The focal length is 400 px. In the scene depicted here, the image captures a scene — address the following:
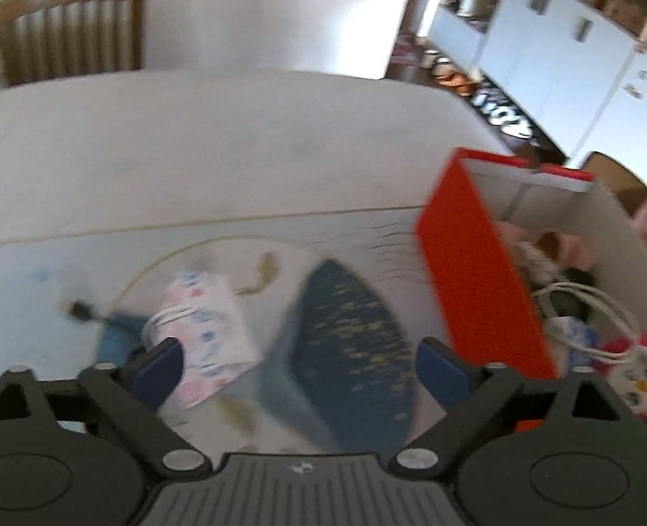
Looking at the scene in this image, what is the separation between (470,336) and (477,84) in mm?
2613

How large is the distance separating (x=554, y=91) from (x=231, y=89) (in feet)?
6.900

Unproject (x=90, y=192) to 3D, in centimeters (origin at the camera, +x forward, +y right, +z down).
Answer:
(34.4, -23.1, -6.8)

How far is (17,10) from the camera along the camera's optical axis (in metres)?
0.657

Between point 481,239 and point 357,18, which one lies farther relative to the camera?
point 357,18

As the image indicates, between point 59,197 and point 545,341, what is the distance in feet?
1.418

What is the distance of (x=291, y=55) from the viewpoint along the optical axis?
121.2cm

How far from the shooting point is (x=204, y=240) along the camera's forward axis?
1.122 feet

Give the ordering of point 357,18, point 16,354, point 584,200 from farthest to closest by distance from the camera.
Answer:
point 357,18, point 584,200, point 16,354

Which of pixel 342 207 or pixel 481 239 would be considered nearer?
pixel 481 239

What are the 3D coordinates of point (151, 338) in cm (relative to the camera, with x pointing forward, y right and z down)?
(27.4, -12.8, 5.8)

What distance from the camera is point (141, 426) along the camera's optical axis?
0.067m

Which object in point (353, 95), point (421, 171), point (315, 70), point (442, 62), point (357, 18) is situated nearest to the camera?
point (421, 171)

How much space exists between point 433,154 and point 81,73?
1.053m

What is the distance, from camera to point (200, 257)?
33.0 cm

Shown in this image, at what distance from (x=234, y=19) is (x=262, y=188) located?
3.135ft

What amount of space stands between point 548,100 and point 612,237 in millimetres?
2041

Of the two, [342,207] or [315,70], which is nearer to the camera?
[342,207]

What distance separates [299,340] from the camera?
1.005 feet

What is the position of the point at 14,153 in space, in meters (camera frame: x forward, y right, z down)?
(0.349, -0.360, -0.125)

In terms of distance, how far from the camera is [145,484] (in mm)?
52

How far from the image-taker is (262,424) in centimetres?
26.0

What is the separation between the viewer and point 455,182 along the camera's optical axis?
0.320 m
